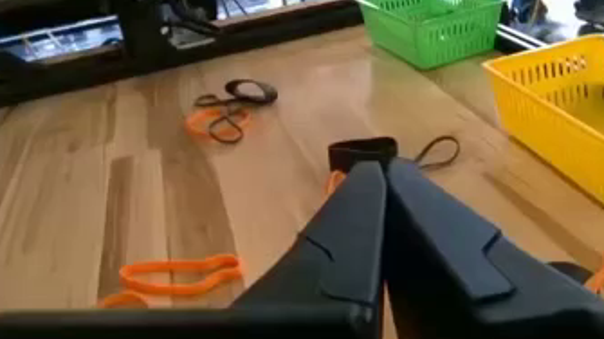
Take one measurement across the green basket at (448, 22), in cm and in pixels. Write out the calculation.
True span ~ 15.3 cm
Edge pixels: (369, 37), (500, 8)
Apparent span = sqrt((500 - 369)**2 + (37 - 8)**2) = 134 px
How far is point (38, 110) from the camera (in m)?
0.67
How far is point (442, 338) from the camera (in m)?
0.07
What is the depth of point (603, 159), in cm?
34.9
